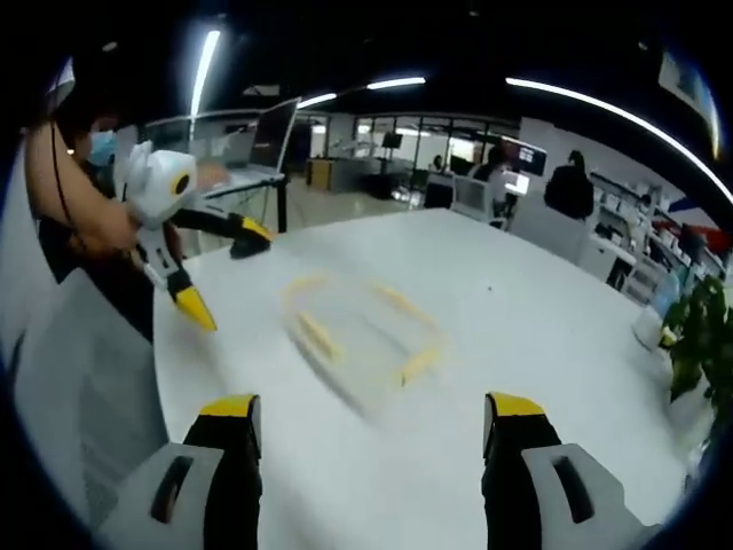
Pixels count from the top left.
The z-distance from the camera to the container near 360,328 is 0.34 meters.
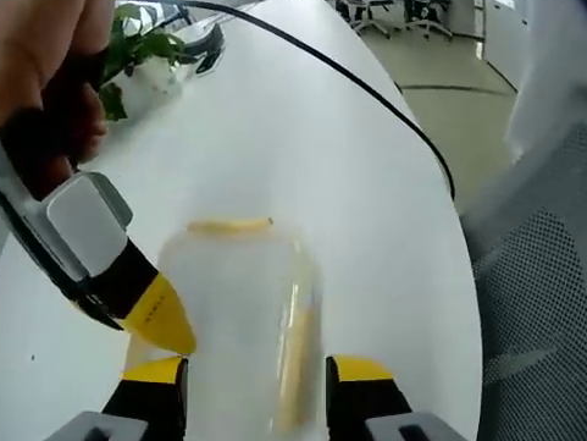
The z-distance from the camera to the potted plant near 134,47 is 0.38 meters.
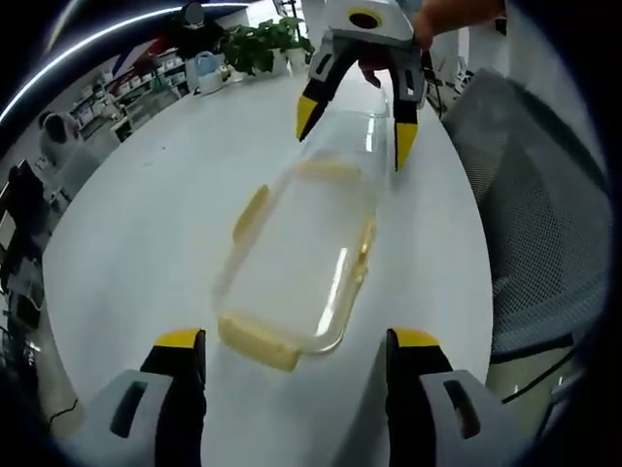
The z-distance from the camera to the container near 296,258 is 0.17 meters.
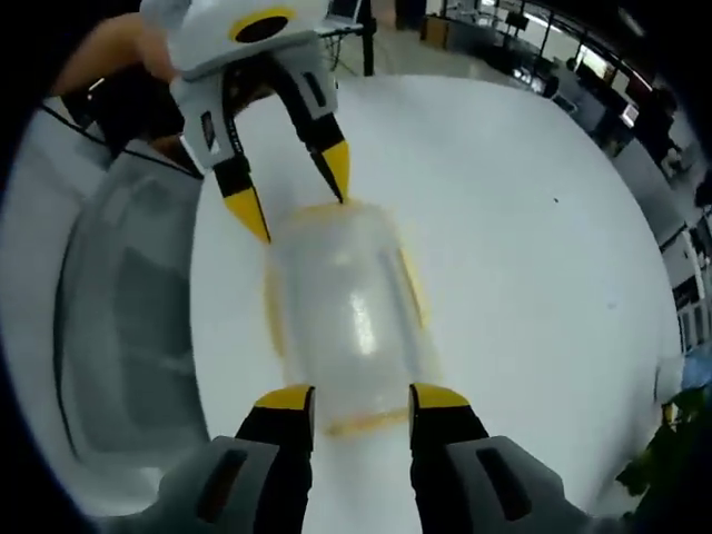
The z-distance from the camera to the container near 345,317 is 0.23 meters.
